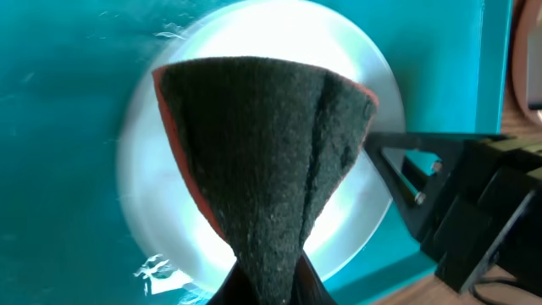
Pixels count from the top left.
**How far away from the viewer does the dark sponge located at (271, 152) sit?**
65 mm

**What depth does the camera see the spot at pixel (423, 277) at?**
279 mm

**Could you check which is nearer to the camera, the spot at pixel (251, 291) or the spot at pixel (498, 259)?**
the spot at pixel (251, 291)

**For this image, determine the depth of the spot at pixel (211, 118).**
66 mm

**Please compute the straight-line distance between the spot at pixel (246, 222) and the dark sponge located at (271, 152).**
18 mm

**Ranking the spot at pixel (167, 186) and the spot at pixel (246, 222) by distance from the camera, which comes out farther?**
the spot at pixel (167, 186)

